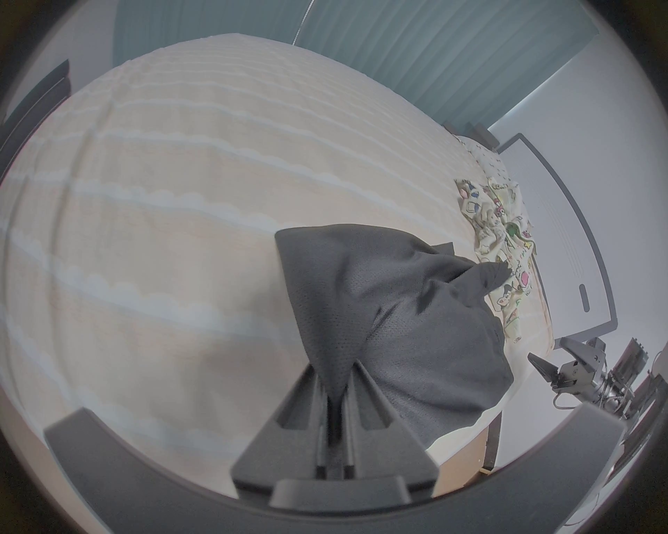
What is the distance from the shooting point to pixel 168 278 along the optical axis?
0.089 m

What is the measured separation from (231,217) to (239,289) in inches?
2.19

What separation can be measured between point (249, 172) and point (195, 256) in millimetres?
89

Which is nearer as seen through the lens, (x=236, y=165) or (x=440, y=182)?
(x=236, y=165)

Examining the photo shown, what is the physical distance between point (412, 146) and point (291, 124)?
1.034 feet

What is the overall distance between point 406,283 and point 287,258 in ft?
0.360

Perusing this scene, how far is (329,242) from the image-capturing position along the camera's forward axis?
0.139 metres

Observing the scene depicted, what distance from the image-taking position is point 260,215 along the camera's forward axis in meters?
0.133

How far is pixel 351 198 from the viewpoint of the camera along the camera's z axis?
186 mm

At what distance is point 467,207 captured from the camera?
33.2 centimetres

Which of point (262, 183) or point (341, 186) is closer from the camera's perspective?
point (262, 183)

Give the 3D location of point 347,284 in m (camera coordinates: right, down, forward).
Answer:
(0.011, 0.013, 0.132)

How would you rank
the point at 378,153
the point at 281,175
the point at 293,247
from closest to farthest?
the point at 293,247 < the point at 281,175 < the point at 378,153

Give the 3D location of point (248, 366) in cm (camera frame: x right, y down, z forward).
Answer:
(-5.0, 5.9, 9.3)

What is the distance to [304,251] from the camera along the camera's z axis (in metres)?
0.126

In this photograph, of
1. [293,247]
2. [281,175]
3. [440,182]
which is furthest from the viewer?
[440,182]

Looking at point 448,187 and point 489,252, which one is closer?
point 489,252

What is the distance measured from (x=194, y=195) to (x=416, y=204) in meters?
0.272

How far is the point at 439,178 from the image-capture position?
0.356m

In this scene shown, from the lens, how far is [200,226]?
0.358 feet

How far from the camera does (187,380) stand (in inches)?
2.93

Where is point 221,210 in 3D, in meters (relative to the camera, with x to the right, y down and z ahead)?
(-0.083, -0.043, 0.120)

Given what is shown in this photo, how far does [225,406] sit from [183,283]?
78 mm
